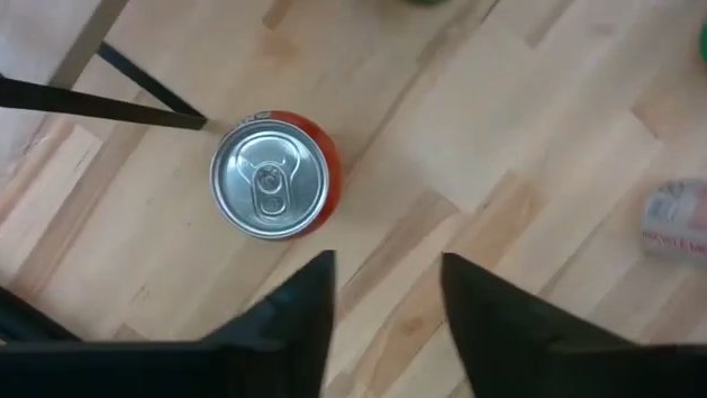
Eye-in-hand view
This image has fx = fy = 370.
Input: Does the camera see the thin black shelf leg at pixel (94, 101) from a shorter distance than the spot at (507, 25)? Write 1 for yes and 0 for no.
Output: 1
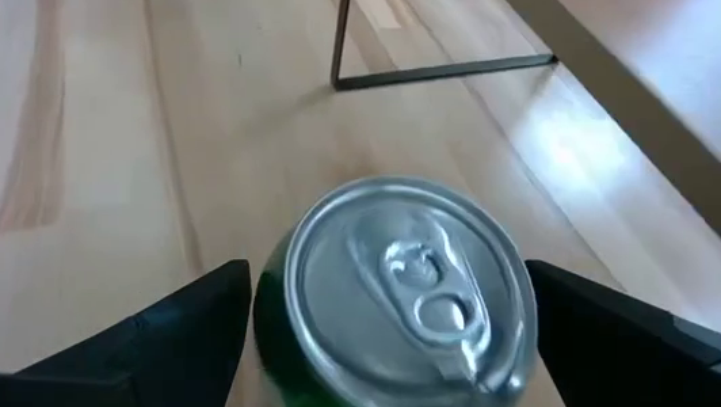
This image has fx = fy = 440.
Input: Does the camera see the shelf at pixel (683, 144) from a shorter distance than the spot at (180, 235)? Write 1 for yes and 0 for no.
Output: 1
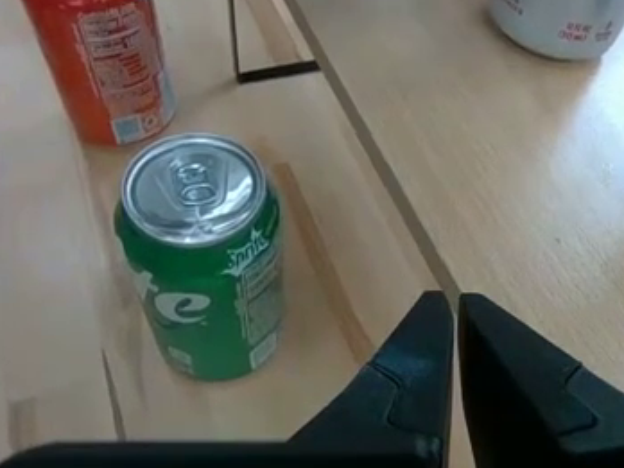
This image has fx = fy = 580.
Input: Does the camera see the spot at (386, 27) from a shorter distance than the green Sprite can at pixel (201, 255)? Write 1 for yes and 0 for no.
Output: 0
